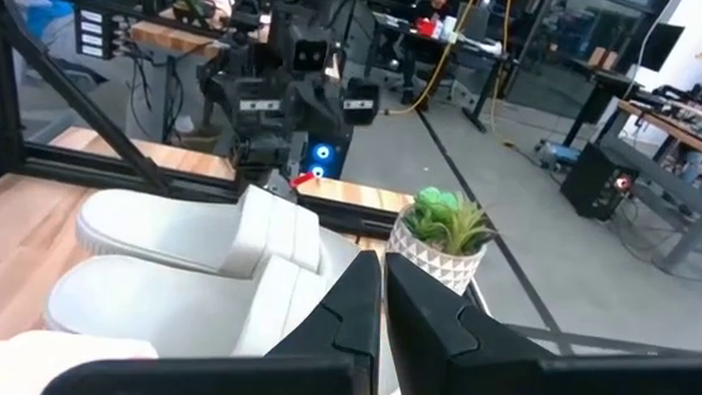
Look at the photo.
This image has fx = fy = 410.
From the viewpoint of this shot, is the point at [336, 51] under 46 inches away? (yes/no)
Yes
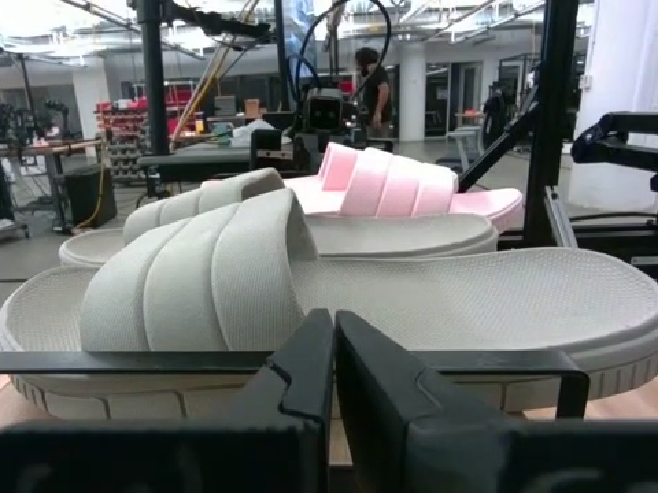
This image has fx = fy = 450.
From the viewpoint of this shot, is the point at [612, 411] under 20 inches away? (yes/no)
Yes
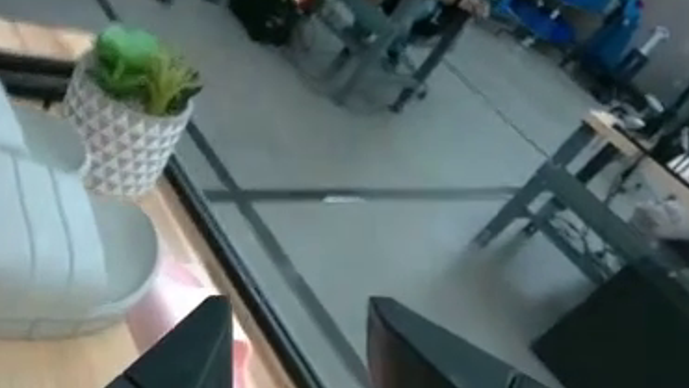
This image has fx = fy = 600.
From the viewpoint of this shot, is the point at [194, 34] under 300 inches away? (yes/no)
Yes
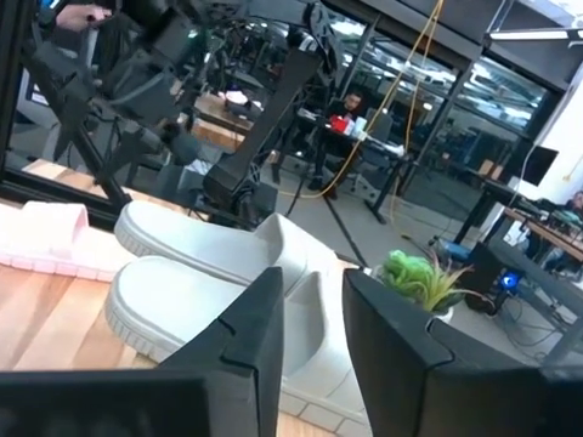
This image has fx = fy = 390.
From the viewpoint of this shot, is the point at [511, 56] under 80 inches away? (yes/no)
No
